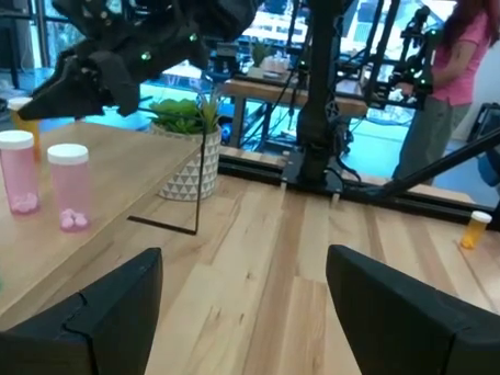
Right or left? Which way must the pink white-capped medicine bottle at (68,155) be moved for it to appear horizontally centred in the photo?
Answer: right
Is the gripper opening of 0.41 in wide enough to fit around the pink white-capped medicine bottle at (68,155)? Reply YES or NO.
Answer: NO
